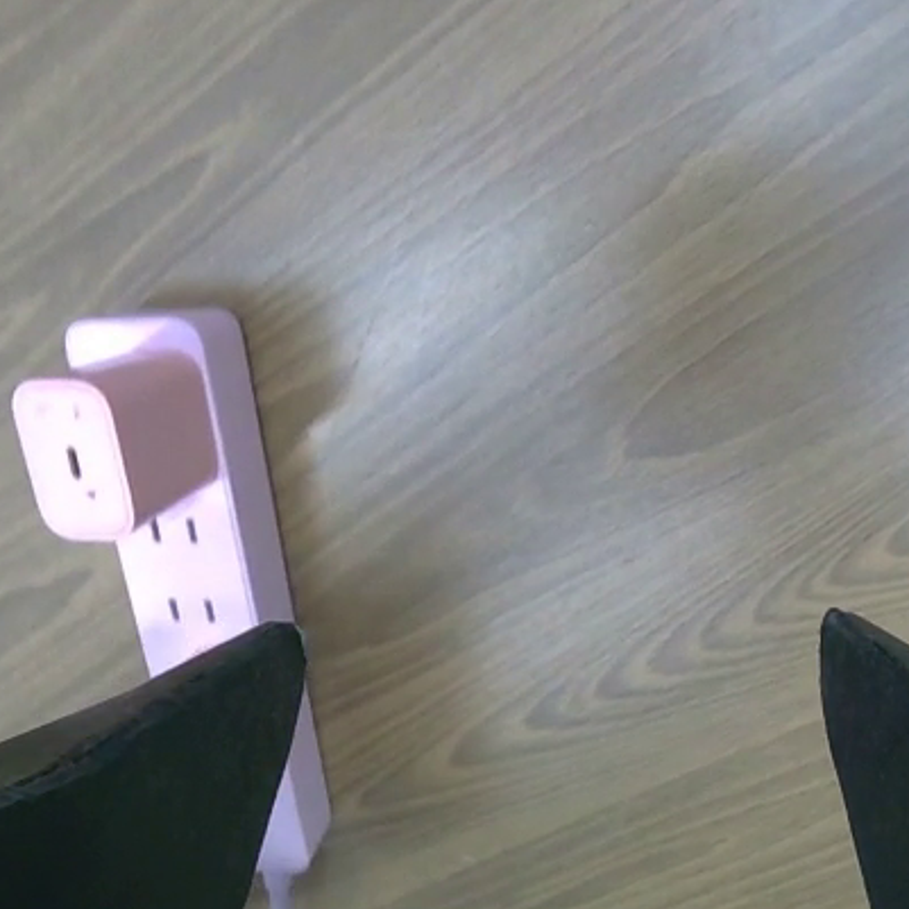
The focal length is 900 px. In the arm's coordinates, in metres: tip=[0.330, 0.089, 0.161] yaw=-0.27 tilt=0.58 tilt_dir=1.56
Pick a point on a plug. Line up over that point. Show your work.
Plug: at (100, 454)
Spot straight below the gripper: (645, 450)
Gap right in the picture ≈ -0.127 m
Gap up in the picture ≈ 0.014 m
Picture right, in the arm's axes = (cos(yaw), sin(yaw)) = (cos(-0.27), sin(-0.27)) = (0.964, -0.267)
Picture up, in the arm's axes = (-sin(yaw), cos(yaw)) = (0.267, 0.964)
Move = gap right × picture right + gap up × picture up = -0.127 × (0.964, -0.267) + 0.014 × (0.267, 0.964) = (-0.119, 0.047) m
New position = tip + move = (0.330, 0.089) + (-0.119, 0.047) = (0.211, 0.136) m
Length of the move = √((-0.119)² + 0.047²) = 0.128 m
Lined up to begin with (within 0.02 m)? 0.128 ≥ 0.02, so no
